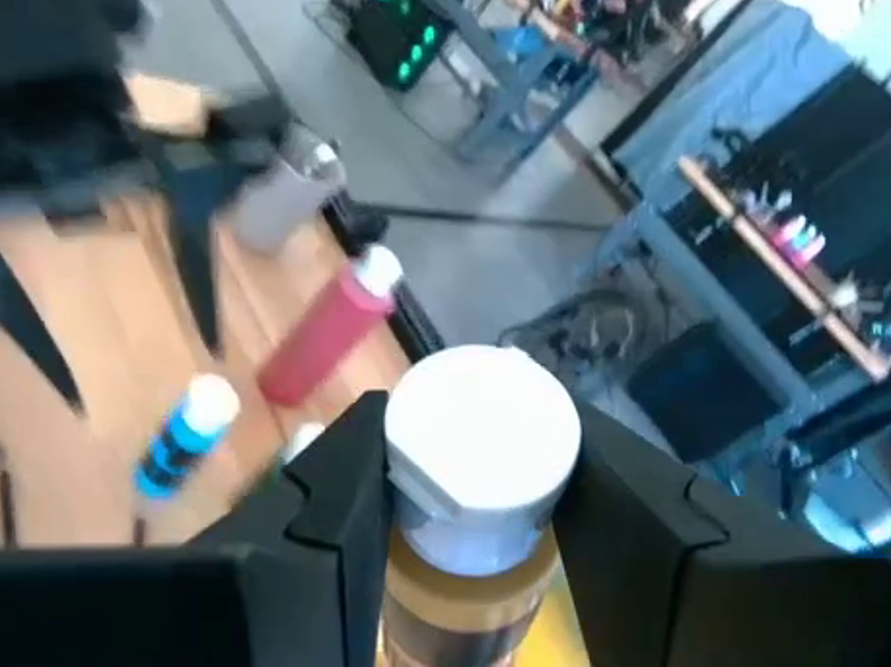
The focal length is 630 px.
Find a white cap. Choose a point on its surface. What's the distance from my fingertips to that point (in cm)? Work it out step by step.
Where the fingertips would meet: at (476, 420), depth ≈ 10.9 cm
White cap: at (213, 403), depth ≈ 37.0 cm
Forward = object depth - fingertip depth = 37.0 - 10.9 = 26.1 cm
Right of the fingertips ≈ -12.9 cm
Down from the fingertips ≈ 3.5 cm
Distance = √(forward² + right² + down²) = √(26.1² + (-12.9)² + 3.5²) = 29.3 cm
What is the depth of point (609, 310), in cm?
204.3
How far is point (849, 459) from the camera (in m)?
3.176
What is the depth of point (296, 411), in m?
0.538
